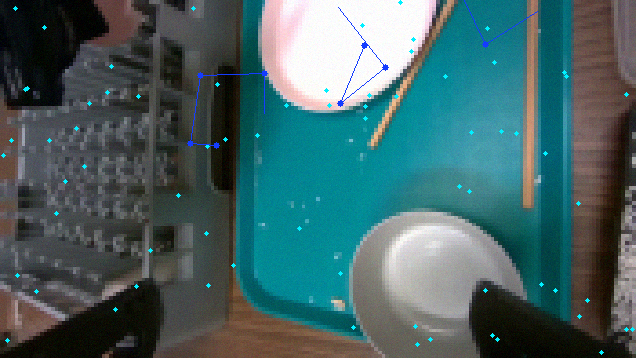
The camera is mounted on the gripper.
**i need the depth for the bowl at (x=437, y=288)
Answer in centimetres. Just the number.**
27

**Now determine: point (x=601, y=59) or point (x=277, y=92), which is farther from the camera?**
point (x=277, y=92)

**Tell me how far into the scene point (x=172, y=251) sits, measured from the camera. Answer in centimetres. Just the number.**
33

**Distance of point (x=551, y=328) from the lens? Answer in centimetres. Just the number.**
6

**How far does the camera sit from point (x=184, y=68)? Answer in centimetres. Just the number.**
35

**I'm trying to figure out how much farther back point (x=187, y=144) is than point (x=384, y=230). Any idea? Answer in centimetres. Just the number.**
9

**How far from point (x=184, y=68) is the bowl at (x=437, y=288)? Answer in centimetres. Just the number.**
33

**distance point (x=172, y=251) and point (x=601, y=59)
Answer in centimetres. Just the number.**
39

